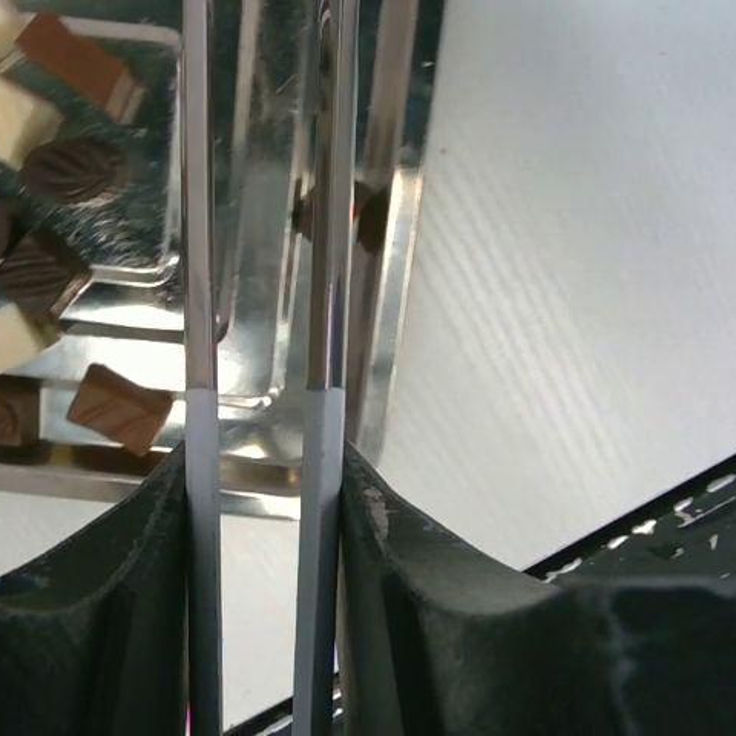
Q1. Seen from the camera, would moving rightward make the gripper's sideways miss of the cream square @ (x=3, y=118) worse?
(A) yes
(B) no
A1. A

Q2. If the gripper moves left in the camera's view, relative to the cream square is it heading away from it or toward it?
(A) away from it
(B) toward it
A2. B

